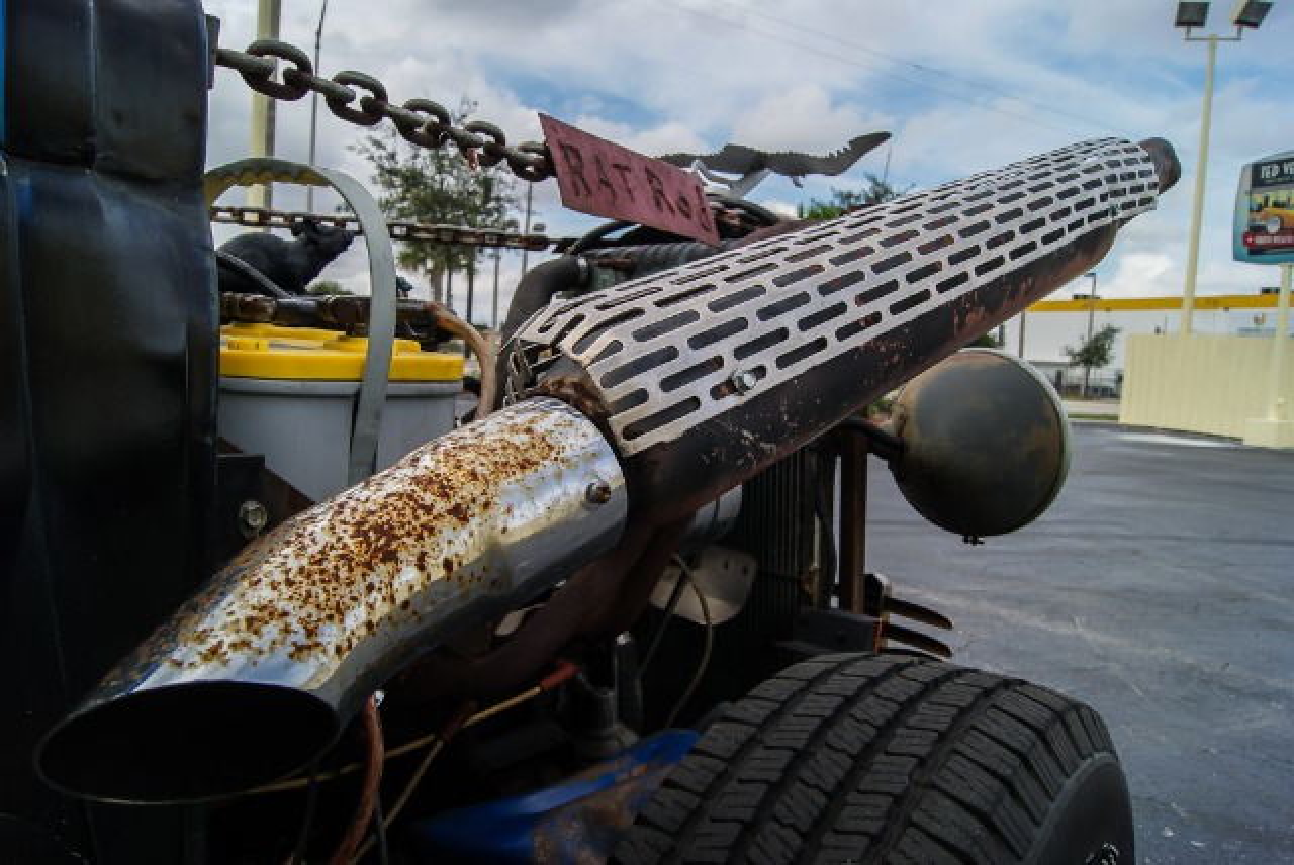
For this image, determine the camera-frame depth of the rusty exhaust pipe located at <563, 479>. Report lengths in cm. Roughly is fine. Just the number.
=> 86
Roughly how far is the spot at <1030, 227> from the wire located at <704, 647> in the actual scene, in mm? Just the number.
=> 657
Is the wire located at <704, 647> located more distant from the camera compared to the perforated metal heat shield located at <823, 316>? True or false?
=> true
